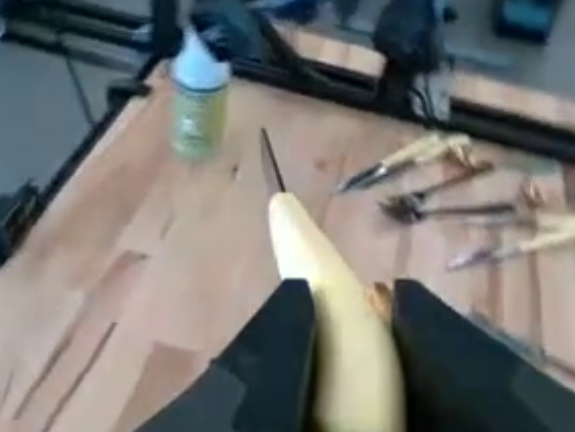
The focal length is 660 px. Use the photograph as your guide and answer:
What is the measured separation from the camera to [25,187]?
0.72 metres

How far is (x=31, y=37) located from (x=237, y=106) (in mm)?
1560

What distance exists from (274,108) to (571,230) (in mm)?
441

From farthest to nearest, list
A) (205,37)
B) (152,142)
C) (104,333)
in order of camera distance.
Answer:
(152,142), (104,333), (205,37)

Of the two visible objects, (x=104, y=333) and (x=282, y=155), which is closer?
(x=104, y=333)

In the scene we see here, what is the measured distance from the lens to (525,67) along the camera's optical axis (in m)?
2.65

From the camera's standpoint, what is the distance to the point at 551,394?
6.9 cm

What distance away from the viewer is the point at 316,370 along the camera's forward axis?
8.3 centimetres

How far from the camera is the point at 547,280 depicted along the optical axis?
79.0cm

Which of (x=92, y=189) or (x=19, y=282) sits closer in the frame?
(x=19, y=282)

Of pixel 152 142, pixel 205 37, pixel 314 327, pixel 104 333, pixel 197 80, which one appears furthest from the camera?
pixel 152 142

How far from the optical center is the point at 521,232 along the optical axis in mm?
845

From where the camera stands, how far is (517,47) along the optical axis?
2747mm

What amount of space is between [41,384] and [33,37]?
1.89m

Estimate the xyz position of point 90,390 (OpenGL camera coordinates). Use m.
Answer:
(-0.181, -0.159, -0.606)

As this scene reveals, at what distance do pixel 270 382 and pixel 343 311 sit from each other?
2.6 cm

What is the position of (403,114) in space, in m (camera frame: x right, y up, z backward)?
(0.174, 0.153, -0.981)

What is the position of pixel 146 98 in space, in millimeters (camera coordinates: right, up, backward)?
(-200, 168, -930)

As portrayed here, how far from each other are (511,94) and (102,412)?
0.80 metres

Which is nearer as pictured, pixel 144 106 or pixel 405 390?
pixel 405 390

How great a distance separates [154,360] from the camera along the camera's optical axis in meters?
0.64

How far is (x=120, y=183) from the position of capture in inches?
31.60

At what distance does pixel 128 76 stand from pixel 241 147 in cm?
22.8
